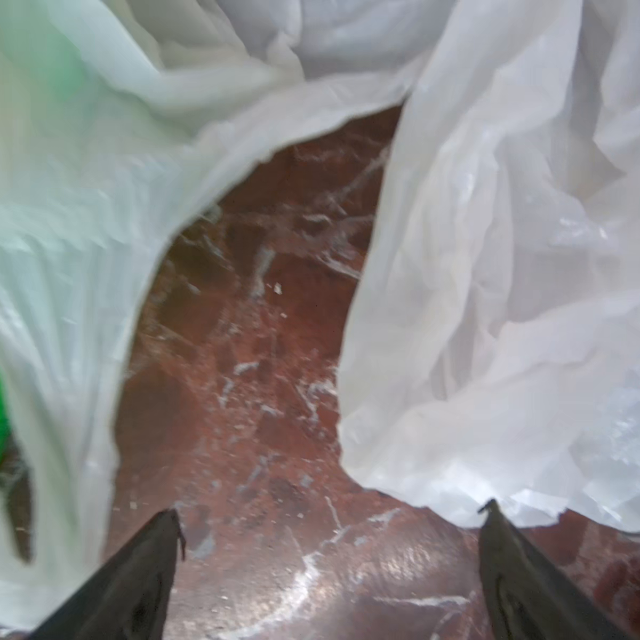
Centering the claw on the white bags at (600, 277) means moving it 112 millimeters to the right and 38 millimeters up.
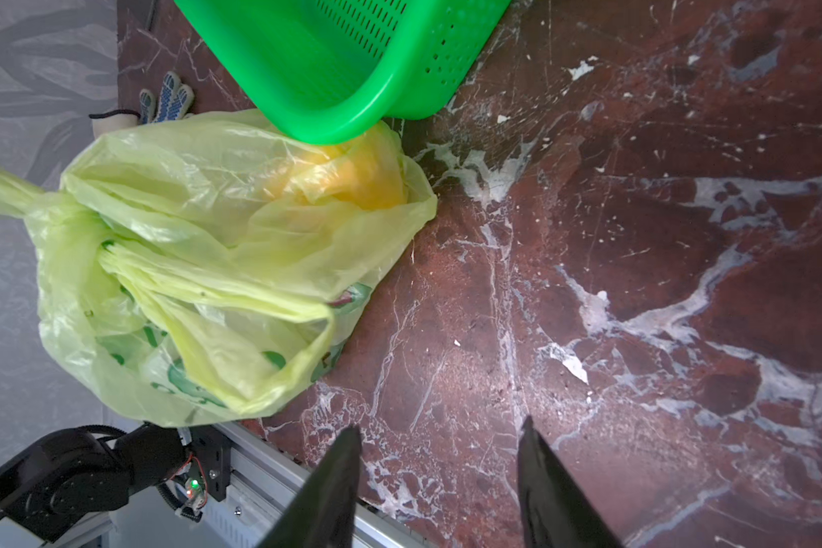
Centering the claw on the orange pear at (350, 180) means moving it 52 millimeters to the left and 33 millimeters up.
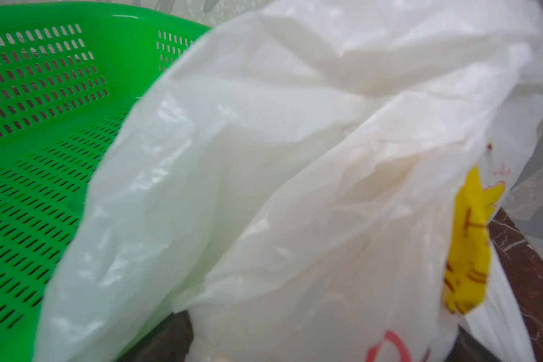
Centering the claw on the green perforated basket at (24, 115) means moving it 267 millimeters to the left and 39 millimeters up.
